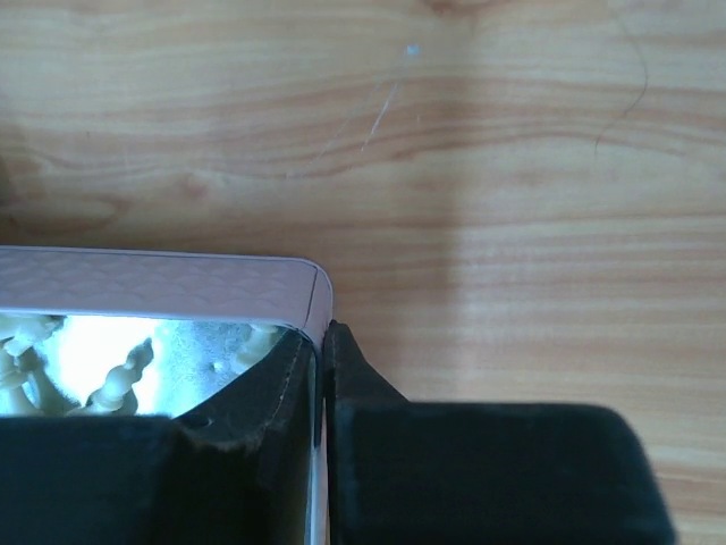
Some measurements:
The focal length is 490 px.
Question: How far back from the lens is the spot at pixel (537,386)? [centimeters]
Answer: 17.4

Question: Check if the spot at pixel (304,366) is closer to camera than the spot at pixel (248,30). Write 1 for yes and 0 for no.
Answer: 1

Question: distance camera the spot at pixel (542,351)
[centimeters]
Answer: 16.9

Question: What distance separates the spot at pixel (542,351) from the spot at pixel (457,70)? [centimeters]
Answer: 9.6

